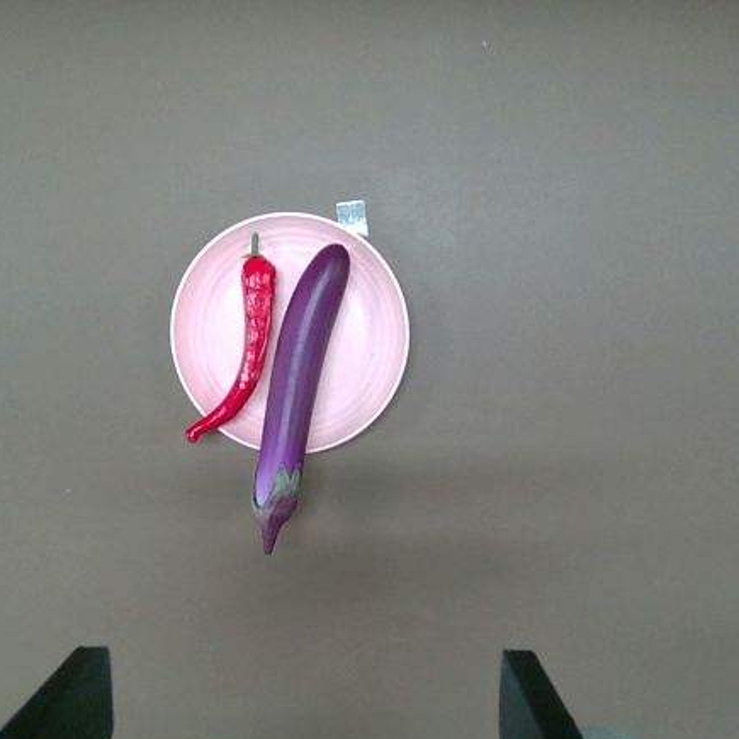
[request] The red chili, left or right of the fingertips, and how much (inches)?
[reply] left: 2.5
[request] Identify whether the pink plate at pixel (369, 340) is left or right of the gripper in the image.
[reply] right
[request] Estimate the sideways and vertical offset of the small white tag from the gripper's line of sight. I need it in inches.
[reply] right: 0.4, up: 7.8
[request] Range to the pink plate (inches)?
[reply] 21.7
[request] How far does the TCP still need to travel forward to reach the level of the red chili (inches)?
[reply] 15.2
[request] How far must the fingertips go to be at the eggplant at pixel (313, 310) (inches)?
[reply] 14.9
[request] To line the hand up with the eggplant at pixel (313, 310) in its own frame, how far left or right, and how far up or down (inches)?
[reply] left: 0.7, up: 4.4
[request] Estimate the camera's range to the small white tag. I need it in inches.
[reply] 21.5
